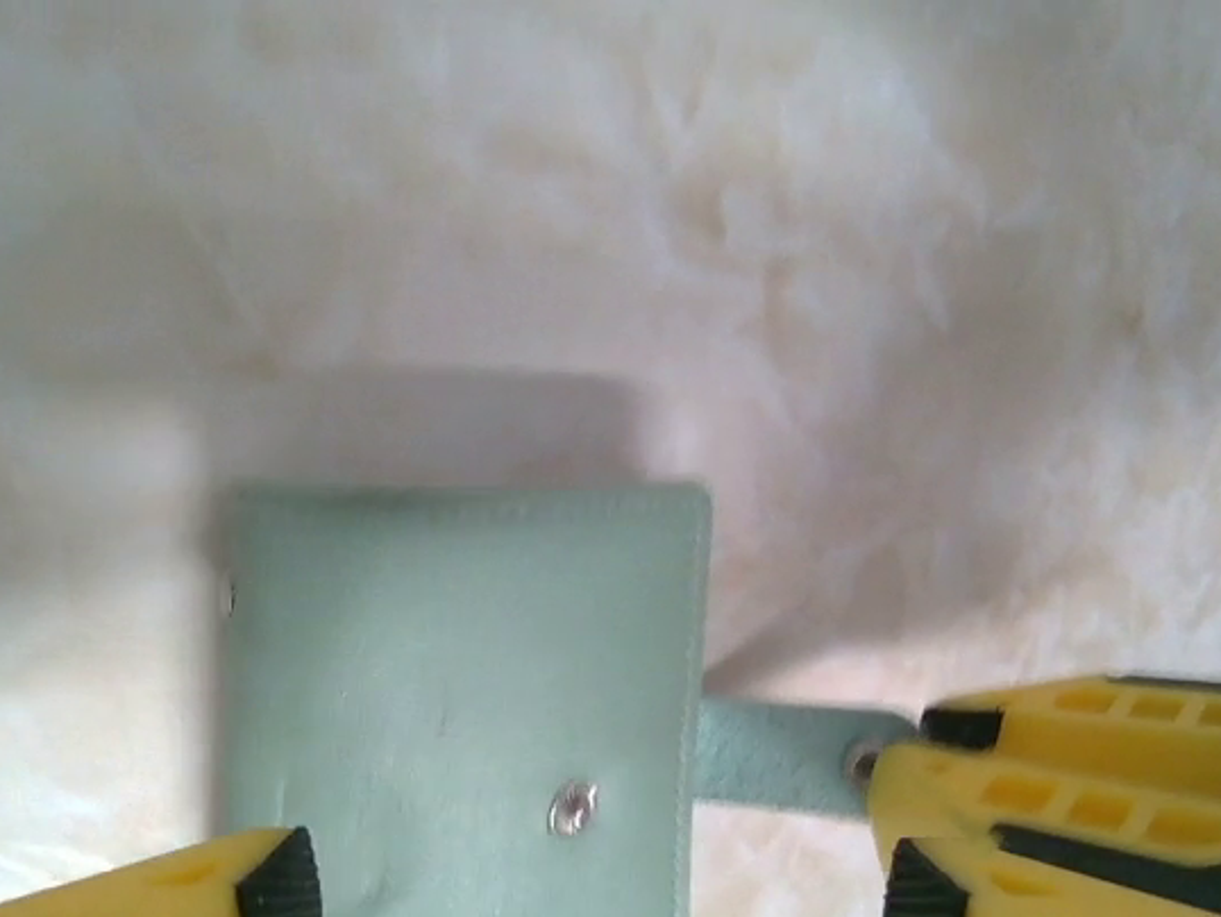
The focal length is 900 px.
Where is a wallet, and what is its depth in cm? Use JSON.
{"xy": [461, 670], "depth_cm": 13.3}
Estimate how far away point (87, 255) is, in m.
0.115
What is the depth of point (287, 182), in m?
0.126
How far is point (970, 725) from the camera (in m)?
0.172
